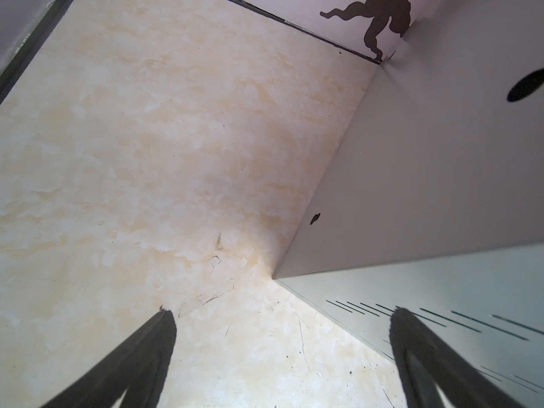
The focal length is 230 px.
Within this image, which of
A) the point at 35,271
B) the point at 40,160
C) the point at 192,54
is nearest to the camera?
the point at 35,271

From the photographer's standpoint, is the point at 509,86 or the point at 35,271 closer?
the point at 509,86

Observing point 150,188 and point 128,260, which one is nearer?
point 128,260

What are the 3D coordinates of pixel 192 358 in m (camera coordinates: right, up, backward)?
(-0.089, -0.160, -0.265)

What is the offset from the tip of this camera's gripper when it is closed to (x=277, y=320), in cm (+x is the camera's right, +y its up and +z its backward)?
(0.5, -9.3, -20.4)

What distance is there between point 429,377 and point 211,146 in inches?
13.17

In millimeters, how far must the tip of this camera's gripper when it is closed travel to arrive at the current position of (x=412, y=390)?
51

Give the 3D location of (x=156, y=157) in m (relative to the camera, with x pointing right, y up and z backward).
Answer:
(-0.159, 0.061, -0.320)

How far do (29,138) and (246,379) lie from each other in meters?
0.37

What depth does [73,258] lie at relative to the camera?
263 millimetres

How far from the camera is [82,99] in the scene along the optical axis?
31.5 cm

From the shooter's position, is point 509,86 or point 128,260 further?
point 128,260

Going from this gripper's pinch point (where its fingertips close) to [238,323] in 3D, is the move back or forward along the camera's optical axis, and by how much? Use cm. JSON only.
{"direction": "forward", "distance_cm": 19.1}

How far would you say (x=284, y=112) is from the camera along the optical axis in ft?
1.33

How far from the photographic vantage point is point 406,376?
8.5 centimetres

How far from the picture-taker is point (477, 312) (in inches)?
4.25

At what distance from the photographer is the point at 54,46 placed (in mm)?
326

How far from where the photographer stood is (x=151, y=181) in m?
0.31

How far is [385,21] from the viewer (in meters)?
0.49

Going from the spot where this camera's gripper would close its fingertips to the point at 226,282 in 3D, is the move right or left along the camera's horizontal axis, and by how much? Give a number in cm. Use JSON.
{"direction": "left", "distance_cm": 6.0}

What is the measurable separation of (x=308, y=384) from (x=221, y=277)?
163 millimetres

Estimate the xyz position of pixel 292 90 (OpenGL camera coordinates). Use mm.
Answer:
(39, 204, -426)

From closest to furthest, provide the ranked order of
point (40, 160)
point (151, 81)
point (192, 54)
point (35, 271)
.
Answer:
1. point (35, 271)
2. point (40, 160)
3. point (151, 81)
4. point (192, 54)

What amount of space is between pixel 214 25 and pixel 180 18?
0.193 feet

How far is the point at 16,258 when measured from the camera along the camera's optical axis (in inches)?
9.84

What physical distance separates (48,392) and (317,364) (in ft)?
0.91
